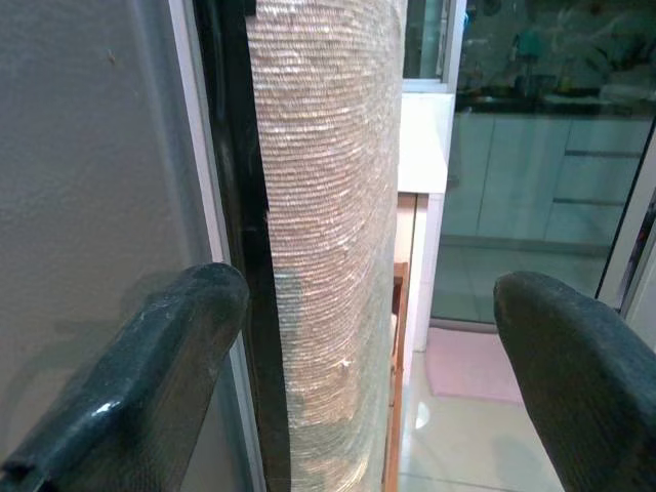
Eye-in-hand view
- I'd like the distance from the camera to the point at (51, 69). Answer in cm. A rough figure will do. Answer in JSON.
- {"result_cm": 9}
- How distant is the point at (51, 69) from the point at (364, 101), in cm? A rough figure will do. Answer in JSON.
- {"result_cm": 7}
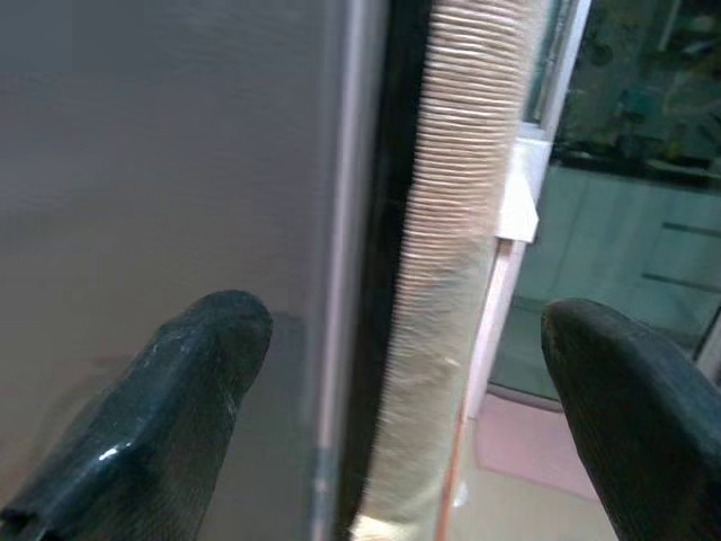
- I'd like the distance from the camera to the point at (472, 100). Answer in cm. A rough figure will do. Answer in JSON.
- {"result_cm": 10}
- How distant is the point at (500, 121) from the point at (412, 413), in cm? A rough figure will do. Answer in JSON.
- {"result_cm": 9}
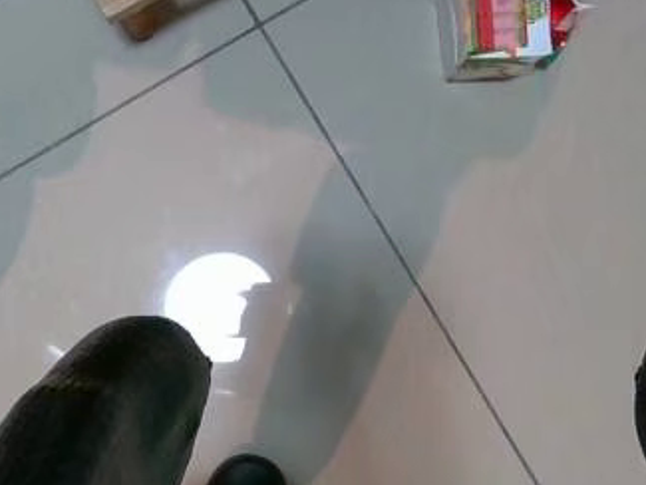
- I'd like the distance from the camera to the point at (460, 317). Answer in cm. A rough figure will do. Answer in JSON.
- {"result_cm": 67}
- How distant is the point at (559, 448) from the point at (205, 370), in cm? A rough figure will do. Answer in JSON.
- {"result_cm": 62}
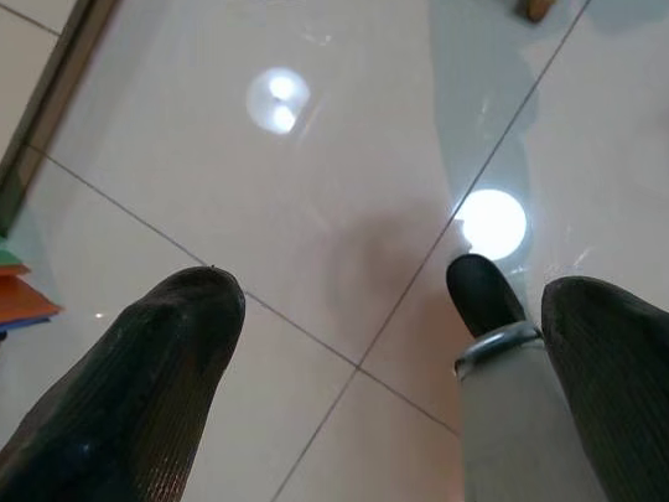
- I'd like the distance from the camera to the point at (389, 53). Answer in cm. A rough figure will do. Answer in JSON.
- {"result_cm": 64}
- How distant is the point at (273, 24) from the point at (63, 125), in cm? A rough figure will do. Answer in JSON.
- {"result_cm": 36}
